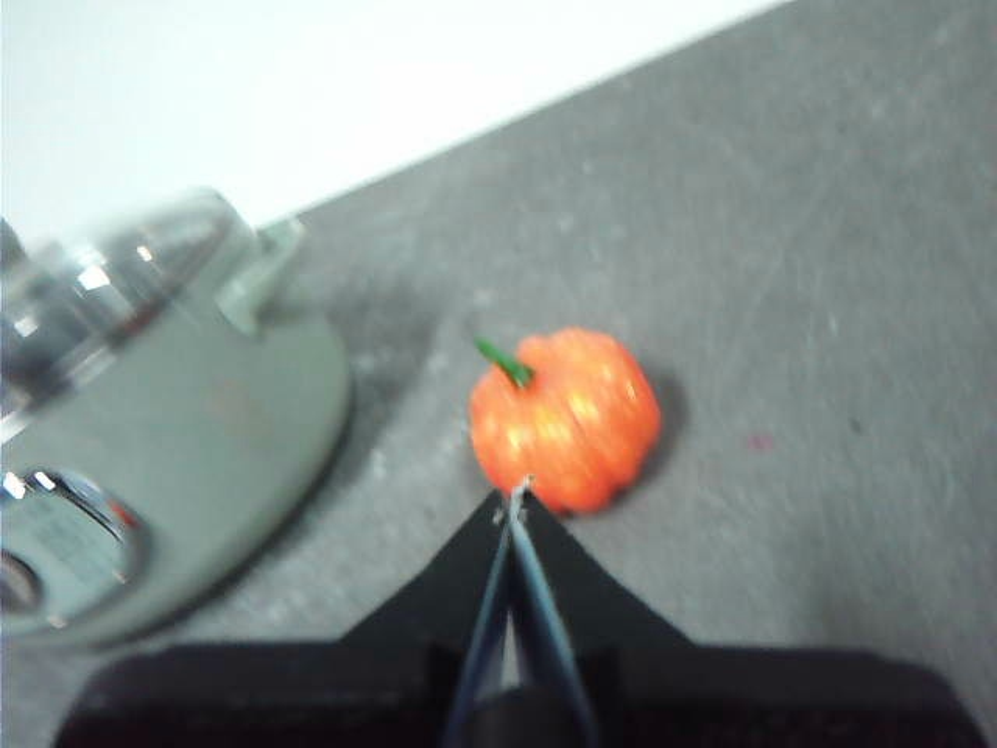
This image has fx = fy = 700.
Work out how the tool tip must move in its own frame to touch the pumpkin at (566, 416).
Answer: Right: 0.9 inches, then down: 1.8 inches, then forward: 5.5 inches
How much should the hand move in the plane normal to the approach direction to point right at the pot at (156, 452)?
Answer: Left: 6.2 inches, then down: 2.9 inches
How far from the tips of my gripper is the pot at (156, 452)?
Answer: 9.4 inches
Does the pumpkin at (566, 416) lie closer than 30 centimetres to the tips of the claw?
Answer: Yes
